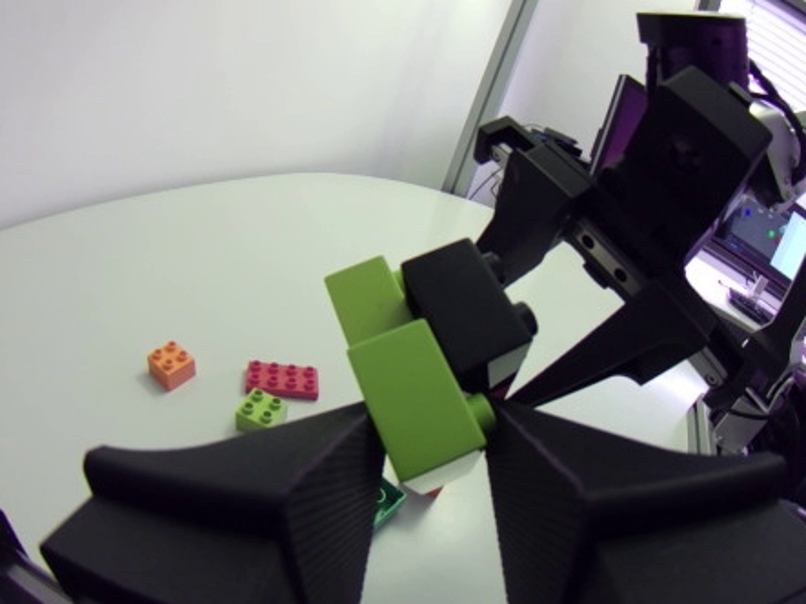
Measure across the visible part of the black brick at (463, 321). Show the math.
Real span ≈ 2.0 cm
Opposite edges: (437, 339), (505, 294)
Span in pixels = √((505 - 437)² + (339 - 294)²) = 82 px
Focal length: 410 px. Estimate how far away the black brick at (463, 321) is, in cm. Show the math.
Depth = focal length × real span / span in pixels = 410 × 2.0 / 82 = 10.0 cm
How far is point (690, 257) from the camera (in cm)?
14.7
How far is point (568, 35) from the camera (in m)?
1.762
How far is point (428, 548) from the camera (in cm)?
24.8
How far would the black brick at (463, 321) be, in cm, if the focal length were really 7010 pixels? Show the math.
Depth = focal length × real span / span in pixels = 7010 × 2.0 / 82 = 171.0 cm
